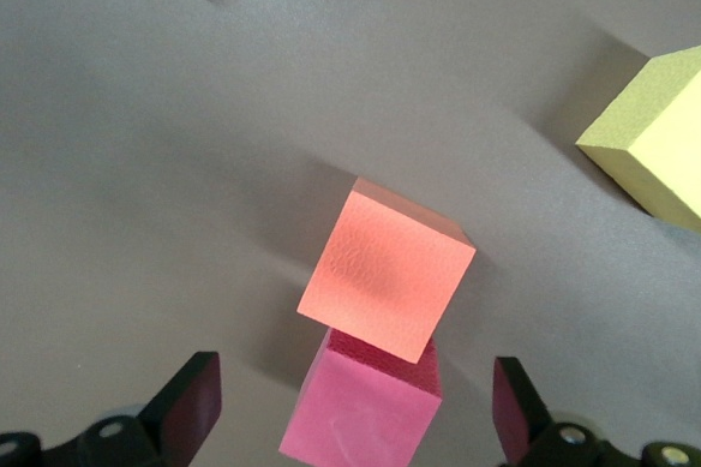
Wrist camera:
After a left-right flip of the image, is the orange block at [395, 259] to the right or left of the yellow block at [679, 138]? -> Right
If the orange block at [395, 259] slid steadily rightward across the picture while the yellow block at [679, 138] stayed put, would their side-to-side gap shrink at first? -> Yes
